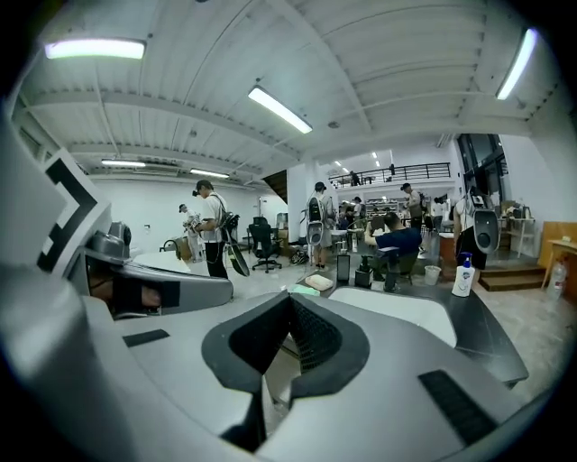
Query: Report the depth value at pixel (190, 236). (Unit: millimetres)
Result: Around 2994 mm
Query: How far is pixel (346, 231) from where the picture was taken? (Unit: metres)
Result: Around 2.830 m
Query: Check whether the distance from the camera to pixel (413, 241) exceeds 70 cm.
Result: Yep
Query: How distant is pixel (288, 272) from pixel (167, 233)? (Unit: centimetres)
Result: Around 416.0 cm
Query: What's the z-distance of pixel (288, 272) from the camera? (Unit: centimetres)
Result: Around 270.7 cm
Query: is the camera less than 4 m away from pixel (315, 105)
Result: Yep
